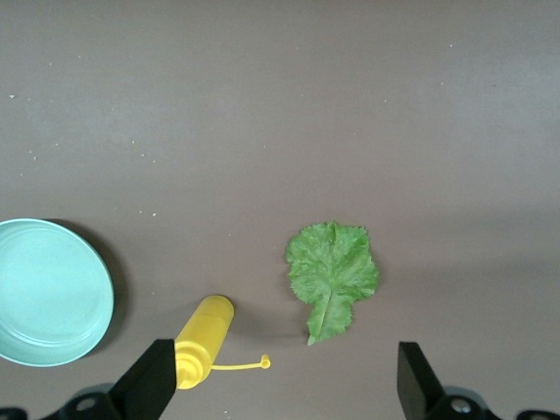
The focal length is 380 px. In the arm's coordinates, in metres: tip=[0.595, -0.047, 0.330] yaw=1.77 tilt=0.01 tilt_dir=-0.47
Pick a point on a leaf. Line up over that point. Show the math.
Leaf: pixel (334, 273)
Where the gripper would land: (306, 226)
Offset right in the image ≈ 0.036 m
Offset up in the image ≈ -0.062 m
Image right, in the arm's axes = (cos(yaw), sin(yaw)) = (cos(1.77), sin(1.77)) = (-0.198, 0.980)
Image up, in the arm's axes = (-sin(yaw), cos(yaw)) = (-0.980, -0.198)
Move = offset right × image right + offset up × image up = 0.036 × (-0.198, 0.980) + (-0.062) × (-0.980, -0.198) = (0.054, 0.048) m
New position = tip + move = (0.595, -0.047) + (0.054, 0.048) = (0.649, 0.001) m
Distance to move = √(0.054² + 0.048²) = 0.072 m
Already lined up (within 0.02 m)? 0.072 ≥ 0.02, so no
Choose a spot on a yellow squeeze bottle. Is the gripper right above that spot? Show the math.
Yellow squeeze bottle: pixel (199, 342)
Where the gripper would land: (306, 226)
Offset right in the image ≈ -0.108 m
Offset up in the image ≈ -0.100 m
Image right, in the arm's axes = (cos(yaw), sin(yaw)) = (cos(1.77), sin(1.77)) = (-0.198, 0.980)
Image up, in the arm's axes = (-sin(yaw), cos(yaw)) = (-0.980, -0.198)
Move = offset right × image right + offset up × image up = -0.108 × (-0.198, 0.980) + (-0.100) × (-0.980, -0.198) = (0.119, -0.086) m
New position = tip + move = (0.595, -0.047) + (0.119, -0.086) = (0.714, -0.133) m
Distance to move = √(0.119² + (-0.086)²) = 0.147 m
Lined up (within 0.02 m)? 0.147 ≥ 0.02, so no
